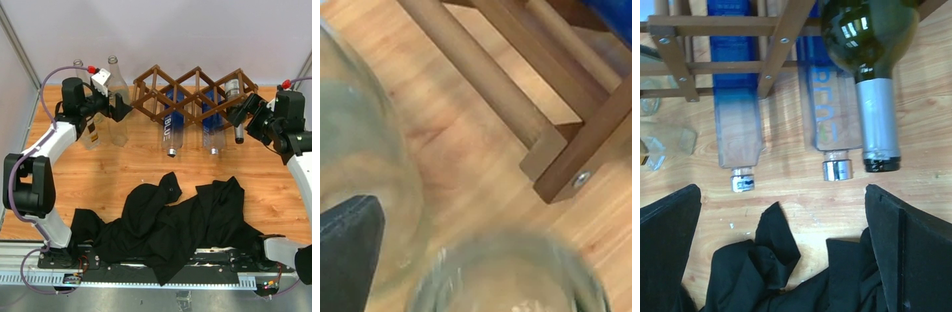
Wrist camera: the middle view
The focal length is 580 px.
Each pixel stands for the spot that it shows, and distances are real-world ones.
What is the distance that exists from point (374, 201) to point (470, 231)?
8.00 inches

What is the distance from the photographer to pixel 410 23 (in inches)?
16.72

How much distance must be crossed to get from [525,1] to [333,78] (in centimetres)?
13.8

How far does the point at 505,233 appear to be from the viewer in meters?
0.353

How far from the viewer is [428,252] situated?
1.155ft

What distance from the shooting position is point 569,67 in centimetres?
21.3

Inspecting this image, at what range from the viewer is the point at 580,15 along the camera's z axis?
1.085ft

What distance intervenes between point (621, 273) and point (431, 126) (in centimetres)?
15.4

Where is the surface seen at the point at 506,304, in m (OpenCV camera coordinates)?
(0.019, 0.086, 0.335)

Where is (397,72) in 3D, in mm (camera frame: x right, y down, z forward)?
(-53, -57, 407)

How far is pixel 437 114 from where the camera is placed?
0.391 meters

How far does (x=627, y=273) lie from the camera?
13.33 inches

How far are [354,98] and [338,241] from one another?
0.099m

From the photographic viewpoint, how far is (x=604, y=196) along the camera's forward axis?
36.0cm

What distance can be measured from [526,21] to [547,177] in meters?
0.068

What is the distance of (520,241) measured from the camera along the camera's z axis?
351 mm

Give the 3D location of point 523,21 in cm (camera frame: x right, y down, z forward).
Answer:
(1.9, -5.2, 22.3)

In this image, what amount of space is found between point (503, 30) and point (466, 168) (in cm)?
16.2
